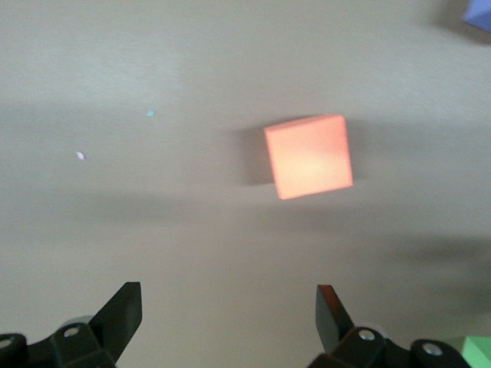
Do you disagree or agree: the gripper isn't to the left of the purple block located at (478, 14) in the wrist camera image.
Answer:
Disagree
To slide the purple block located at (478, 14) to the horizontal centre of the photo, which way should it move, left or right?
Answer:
Left
